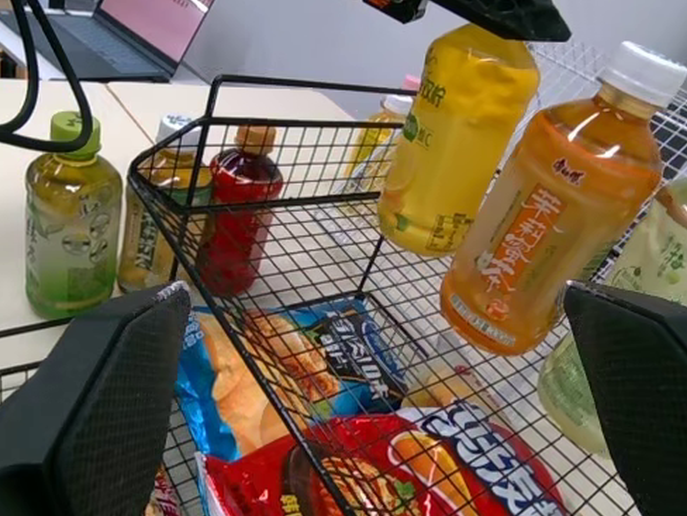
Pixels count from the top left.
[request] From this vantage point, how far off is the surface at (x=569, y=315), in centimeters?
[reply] I'd say 10.4 cm.
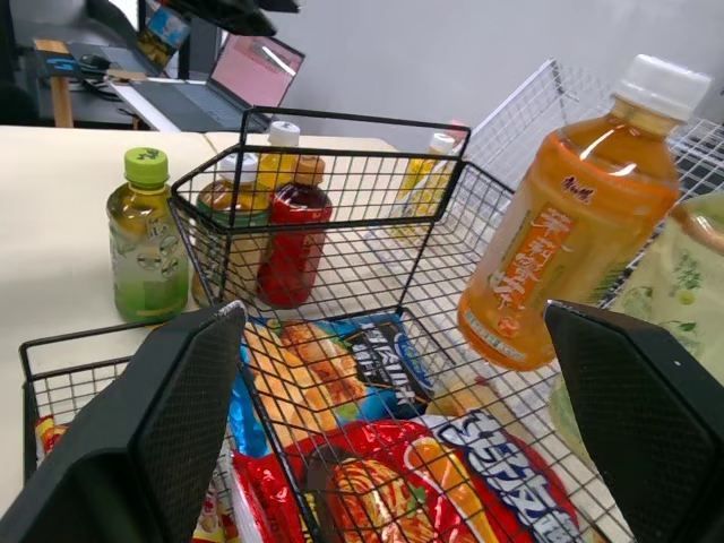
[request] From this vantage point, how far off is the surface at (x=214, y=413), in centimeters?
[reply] I'd say 8.1 cm.
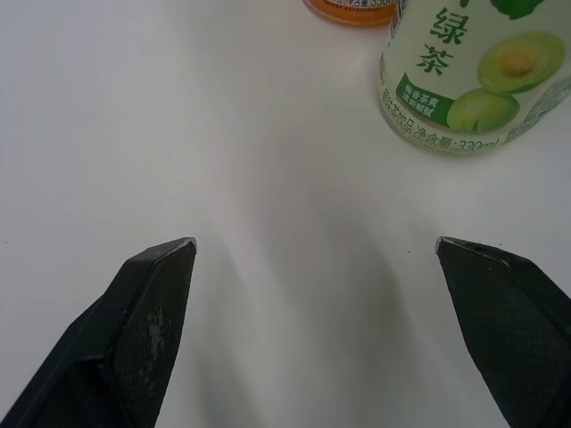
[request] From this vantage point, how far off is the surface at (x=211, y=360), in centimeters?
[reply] I'd say 11.4 cm.
